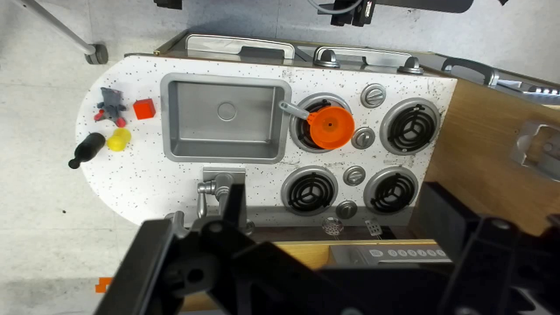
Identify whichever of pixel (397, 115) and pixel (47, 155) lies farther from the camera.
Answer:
pixel (47, 155)
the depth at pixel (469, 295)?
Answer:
7.4 cm
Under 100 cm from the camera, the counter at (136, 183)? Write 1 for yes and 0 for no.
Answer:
1
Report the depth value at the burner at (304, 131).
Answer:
66.6 cm
